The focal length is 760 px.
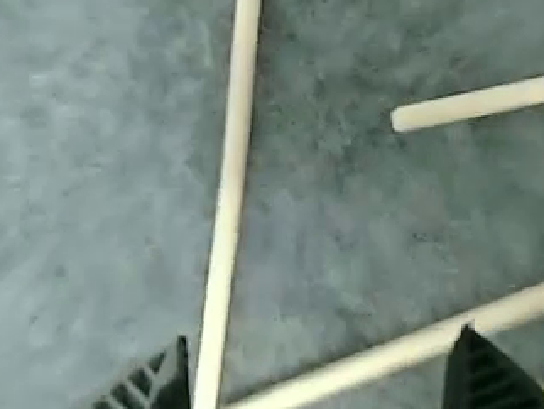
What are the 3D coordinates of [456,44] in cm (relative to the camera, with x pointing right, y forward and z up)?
(5.0, 21.0, 4.3)

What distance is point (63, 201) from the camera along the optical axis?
0.233 metres

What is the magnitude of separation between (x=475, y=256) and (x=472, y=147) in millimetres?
29

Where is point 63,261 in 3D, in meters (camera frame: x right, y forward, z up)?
(-0.063, 0.229, -0.017)

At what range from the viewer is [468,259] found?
20.1 cm

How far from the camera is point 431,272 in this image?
20.3 centimetres

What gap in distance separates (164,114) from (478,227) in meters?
0.097

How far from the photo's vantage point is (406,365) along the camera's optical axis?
20.0 cm

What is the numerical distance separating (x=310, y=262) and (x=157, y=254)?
1.80 inches

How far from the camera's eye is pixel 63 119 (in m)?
0.238

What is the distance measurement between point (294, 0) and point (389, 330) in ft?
0.322

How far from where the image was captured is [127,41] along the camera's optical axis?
0.237m

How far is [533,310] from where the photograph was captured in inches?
7.60

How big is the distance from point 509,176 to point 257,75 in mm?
76

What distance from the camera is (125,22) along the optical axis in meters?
0.238

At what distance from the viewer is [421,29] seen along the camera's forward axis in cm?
21.3

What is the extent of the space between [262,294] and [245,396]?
0.029m

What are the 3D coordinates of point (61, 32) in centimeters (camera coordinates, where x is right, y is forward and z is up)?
(-6.6, 24.3, 5.4)
